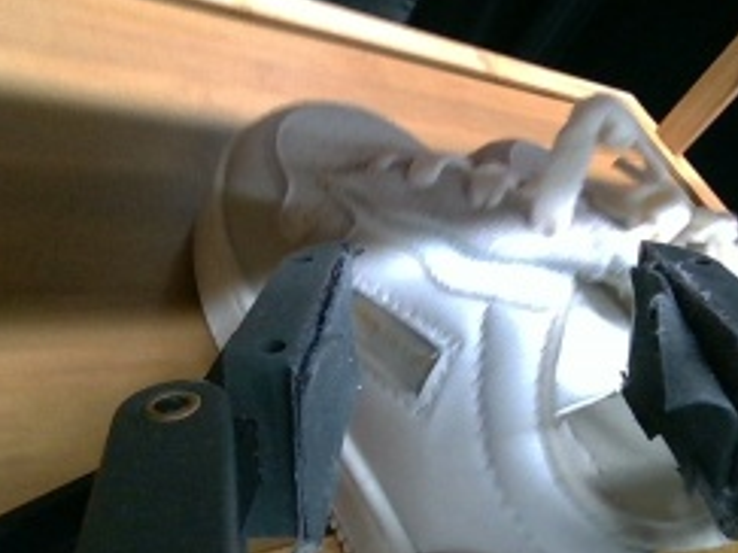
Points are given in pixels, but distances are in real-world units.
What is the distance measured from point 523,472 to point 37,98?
150 millimetres

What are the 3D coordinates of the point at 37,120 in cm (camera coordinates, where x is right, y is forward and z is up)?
(-8.1, 17.1, 3.9)

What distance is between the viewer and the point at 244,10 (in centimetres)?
24.5

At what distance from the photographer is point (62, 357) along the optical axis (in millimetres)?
134

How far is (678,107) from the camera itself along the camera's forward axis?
0.341m

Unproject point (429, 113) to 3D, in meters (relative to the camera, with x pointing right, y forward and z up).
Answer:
(0.025, 0.264, 0.066)

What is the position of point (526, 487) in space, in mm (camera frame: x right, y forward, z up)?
(27, 111, -36)

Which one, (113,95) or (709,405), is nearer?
(709,405)

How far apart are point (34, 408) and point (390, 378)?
68 millimetres

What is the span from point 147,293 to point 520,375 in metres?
0.085

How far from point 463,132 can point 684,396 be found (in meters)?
0.206

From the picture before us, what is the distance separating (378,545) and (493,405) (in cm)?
3.4

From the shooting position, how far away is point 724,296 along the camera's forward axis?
0.080 m

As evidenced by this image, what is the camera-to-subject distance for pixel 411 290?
10.9 centimetres

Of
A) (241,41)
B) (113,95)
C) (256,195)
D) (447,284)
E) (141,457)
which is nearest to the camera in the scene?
(141,457)

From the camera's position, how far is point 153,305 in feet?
0.496

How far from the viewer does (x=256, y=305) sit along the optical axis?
85 mm

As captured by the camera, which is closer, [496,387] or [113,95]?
[496,387]

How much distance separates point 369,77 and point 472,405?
0.579 ft

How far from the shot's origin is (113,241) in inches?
6.20

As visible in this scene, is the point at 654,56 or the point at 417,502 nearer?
the point at 417,502

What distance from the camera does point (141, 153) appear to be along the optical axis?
7.06 inches

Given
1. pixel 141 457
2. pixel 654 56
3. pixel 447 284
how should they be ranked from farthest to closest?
pixel 654 56, pixel 447 284, pixel 141 457
